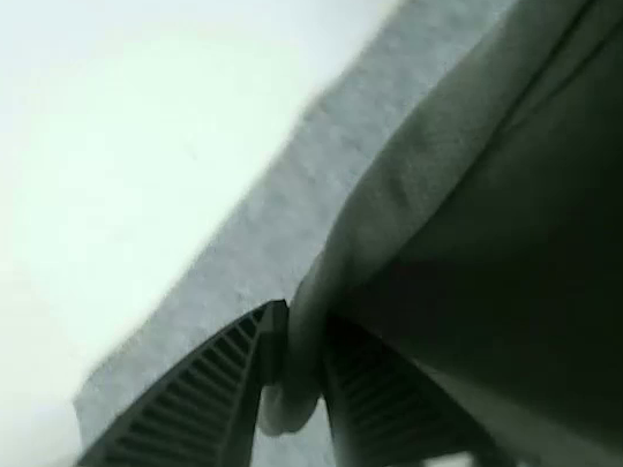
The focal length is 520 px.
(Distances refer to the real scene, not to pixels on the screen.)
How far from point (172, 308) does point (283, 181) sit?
15.0 centimetres

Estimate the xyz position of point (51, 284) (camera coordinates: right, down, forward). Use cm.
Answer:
(-19.0, 3.7, 38.9)

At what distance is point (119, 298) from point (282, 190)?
0.178 meters

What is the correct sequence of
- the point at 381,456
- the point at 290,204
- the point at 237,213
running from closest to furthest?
the point at 381,456 → the point at 290,204 → the point at 237,213

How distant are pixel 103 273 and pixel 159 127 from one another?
14.1 centimetres

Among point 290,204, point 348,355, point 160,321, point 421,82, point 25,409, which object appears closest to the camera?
point 348,355

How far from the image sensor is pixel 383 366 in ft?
0.339

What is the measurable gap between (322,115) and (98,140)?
136 mm

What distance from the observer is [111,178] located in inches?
13.26

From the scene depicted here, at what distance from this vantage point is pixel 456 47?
0.272 metres

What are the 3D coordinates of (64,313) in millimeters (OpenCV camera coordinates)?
(-196, 63, 421)

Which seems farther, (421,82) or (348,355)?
(421,82)

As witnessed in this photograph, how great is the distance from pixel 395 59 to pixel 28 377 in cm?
41.1

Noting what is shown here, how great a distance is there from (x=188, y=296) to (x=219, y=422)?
0.330 metres

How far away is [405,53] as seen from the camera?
0.295 m

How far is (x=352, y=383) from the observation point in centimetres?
9.9

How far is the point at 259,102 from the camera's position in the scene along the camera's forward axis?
33.9 cm

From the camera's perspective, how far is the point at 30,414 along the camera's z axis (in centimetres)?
51.4

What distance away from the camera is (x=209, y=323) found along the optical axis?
15.14 inches

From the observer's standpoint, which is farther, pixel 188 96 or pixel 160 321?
pixel 160 321

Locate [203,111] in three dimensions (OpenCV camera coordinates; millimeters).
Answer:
(-67, -76, 326)

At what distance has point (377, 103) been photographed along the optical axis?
0.304m

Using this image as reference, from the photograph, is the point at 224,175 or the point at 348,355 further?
the point at 224,175
